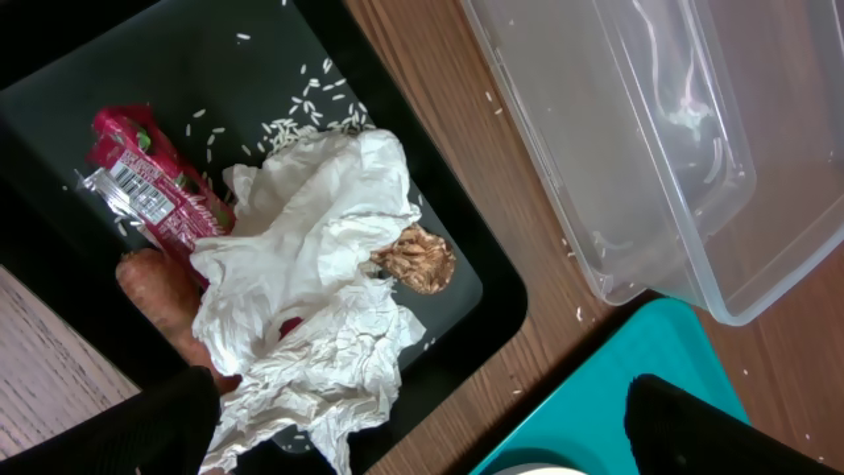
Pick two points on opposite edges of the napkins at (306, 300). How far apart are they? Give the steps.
Real span ≈ 15.7 cm
Edges: (301, 137), (312, 440)
Apparent span = √((312 − 301)² + (440 − 137)²) = 303 px
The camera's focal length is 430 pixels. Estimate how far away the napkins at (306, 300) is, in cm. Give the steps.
Distance from the camera = focal length × real span / apparent span = 430 × 15.7 / 303 = 22.3 cm
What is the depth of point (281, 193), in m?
0.21
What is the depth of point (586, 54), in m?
0.21
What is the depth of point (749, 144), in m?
0.37
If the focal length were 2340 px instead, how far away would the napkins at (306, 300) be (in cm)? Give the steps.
Distance from the camera = focal length × real span / apparent span = 2340 × 15.7 / 303 = 121.2 cm
